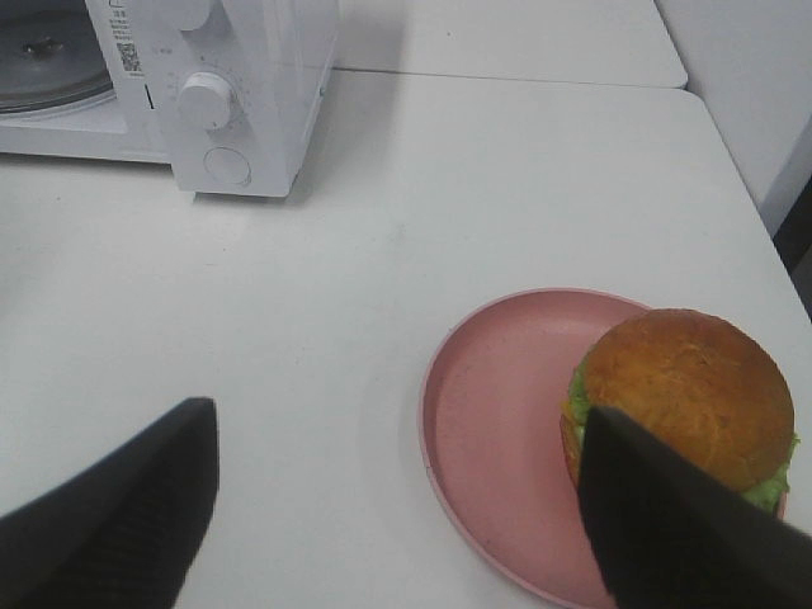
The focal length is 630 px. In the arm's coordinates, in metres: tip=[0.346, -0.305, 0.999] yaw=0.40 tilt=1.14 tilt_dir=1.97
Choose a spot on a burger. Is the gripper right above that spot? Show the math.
Burger: at (685, 395)
Spot straight below the gripper: below the image
Offset right in the image ≈ 0.141 m
Offset up in the image ≈ 0.113 m
Image right, in the arm's axes = (cos(yaw), sin(yaw)) = (cos(0.40), sin(0.40)) = (0.921, 0.389)
Image up, in the arm's axes = (-sin(yaw), cos(yaw)) = (-0.389, 0.921)
Move = offset right × image right + offset up × image up = 0.141 × (0.921, 0.389) + 0.113 × (-0.389, 0.921) = (0.086, 0.159) m
New position = tip + move = (0.346, -0.305) + (0.086, 0.159) = (0.432, -0.146) m
Length of the move = √(0.086² + 0.159²) = 0.181 m
Lined up (within 0.02 m)? 0.181 ≥ 0.02, so no
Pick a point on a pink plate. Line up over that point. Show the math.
Pink plate: at (489, 433)
Spot straight below the gripper: below the image
Offset right in the image ≈ 0.061 m
Offset up in the image ≈ 0.147 m
Image right, in the arm's axes = (cos(yaw), sin(yaw)) = (cos(0.40), sin(0.40)) = (0.921, 0.389)
Image up, in the arm's axes = (-sin(yaw), cos(yaw)) = (-0.389, 0.921)
Move = offset right × image right + offset up × image up = 0.061 × (0.921, 0.389) + 0.147 × (-0.389, 0.921) = (-0.001, 0.159) m
New position = tip + move = (0.346, -0.305) + (-0.001, 0.159) = (0.345, -0.146) m
Length of the move = √((-0.001)² + 0.159²) = 0.159 m
Lined up before the move (within 0.02 m)? 0.159 ≥ 0.02, so no
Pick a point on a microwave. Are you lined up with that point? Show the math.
Microwave: at (242, 89)
Spot straight below the gripper: below the image
Offset right in the image ≈ -0.107 m
Offset up in the image ≈ 0.349 m
Image right, in the arm's axes = (cos(yaw), sin(yaw)) = (cos(0.40), sin(0.40)) = (0.921, 0.389)
Image up, in the arm's axes = (-sin(yaw), cos(yaw)) = (-0.389, 0.921)
Move = offset right × image right + offset up × image up = -0.107 × (0.921, 0.389) + 0.349 × (-0.389, 0.921) = (-0.234, 0.280) m
New position = tip + move = (0.346, -0.305) + (-0.234, 0.280) = (0.112, -0.025) m
Length of the move = √((-0.234)² + 0.280²) = 0.365 m
Lined up (within 0.02 m)? 0.365 ≥ 0.02, so no
